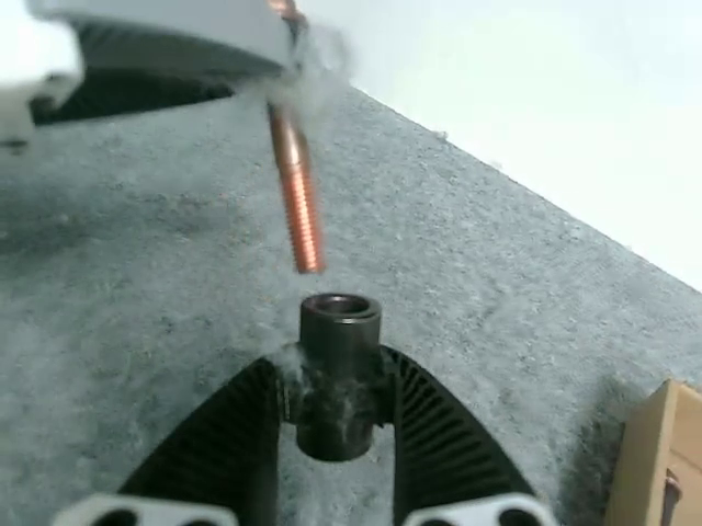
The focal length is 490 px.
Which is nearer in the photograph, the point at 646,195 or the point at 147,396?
the point at 147,396

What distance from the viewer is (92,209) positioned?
286 mm

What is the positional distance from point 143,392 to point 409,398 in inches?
5.87

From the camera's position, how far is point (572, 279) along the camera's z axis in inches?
14.60

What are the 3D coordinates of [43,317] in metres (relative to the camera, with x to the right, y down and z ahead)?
(-0.146, 0.024, 0.225)

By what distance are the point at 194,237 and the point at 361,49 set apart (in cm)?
31.7

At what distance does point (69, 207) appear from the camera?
11.11 inches

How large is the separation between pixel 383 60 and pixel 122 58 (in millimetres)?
451

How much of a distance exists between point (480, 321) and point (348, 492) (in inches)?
5.60

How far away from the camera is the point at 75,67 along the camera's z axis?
7.9 centimetres

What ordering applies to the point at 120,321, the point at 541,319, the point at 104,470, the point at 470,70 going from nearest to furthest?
1. the point at 104,470
2. the point at 120,321
3. the point at 541,319
4. the point at 470,70

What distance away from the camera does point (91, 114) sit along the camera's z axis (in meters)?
0.134

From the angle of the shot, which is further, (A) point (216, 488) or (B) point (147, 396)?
(B) point (147, 396)

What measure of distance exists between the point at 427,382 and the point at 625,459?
19.0 centimetres

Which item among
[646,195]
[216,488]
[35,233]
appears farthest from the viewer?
[646,195]

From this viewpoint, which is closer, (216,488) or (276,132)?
(216,488)

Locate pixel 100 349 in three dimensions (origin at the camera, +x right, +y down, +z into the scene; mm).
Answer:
(-118, 38, 222)

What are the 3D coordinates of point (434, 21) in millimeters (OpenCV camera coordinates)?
(65, -224, 458)

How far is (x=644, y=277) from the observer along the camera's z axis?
1.324 feet

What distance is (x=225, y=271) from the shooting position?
278mm

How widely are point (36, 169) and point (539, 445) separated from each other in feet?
1.069

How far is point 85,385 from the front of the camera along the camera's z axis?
0.207 m

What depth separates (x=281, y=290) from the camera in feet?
0.913
